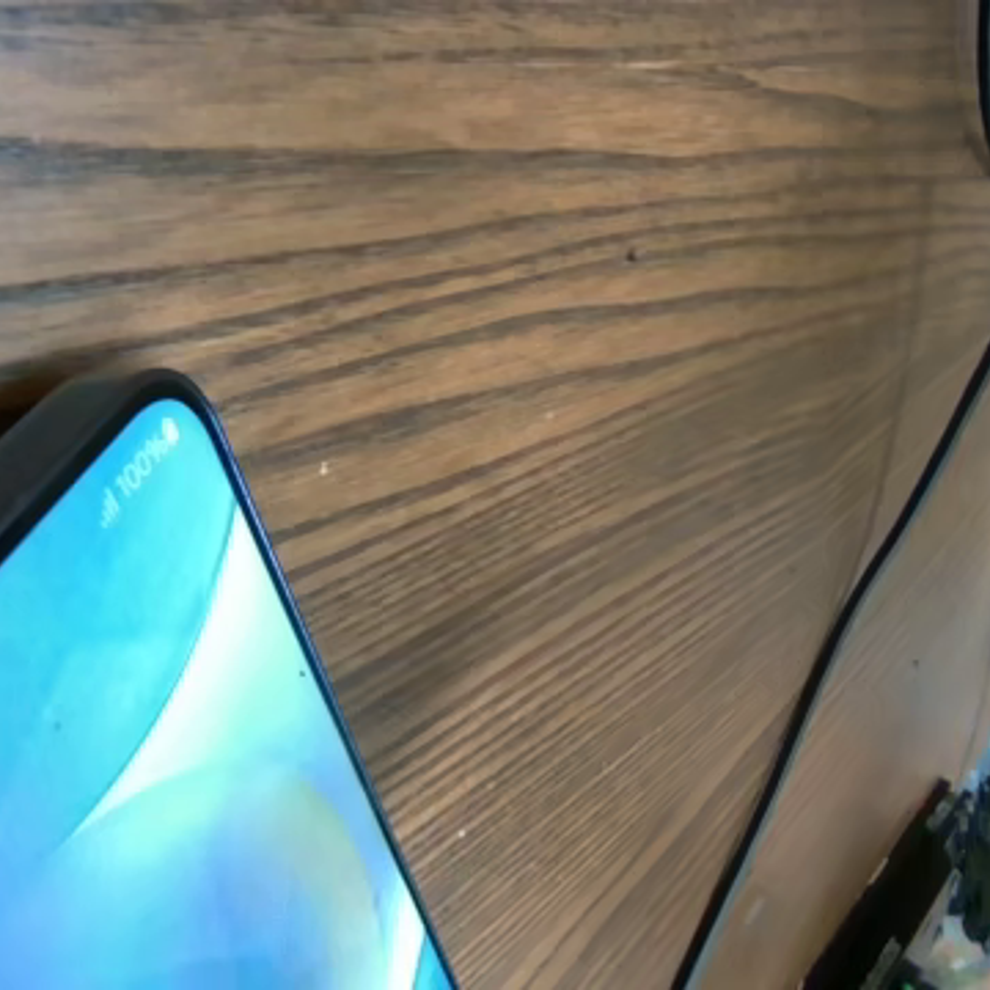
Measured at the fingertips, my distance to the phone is 0.047m.
